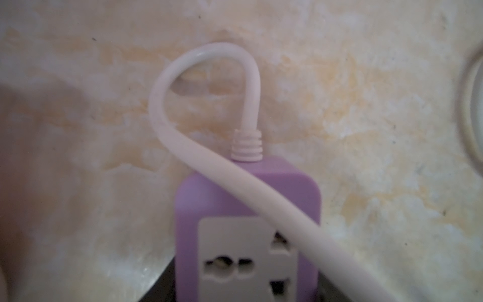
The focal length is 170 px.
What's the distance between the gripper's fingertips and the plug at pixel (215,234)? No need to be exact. 45mm
